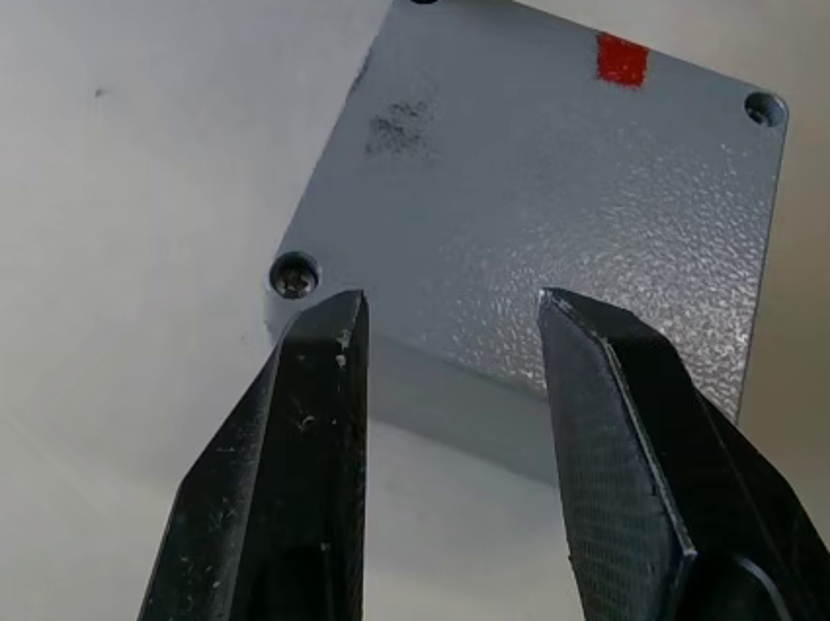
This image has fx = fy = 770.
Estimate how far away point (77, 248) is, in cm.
17.6
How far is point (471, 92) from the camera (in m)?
0.136
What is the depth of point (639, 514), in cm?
6.4
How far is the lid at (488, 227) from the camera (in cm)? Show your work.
Physical span ≈ 7.5 cm
Edge pixels: (315, 166), (754, 320)
Apparent span = √((754 - 315)² + (320 - 166)²) = 465 px
Depth = focal length · physical span / apparent span = 770 · 7.5 / 465 = 12.4 cm
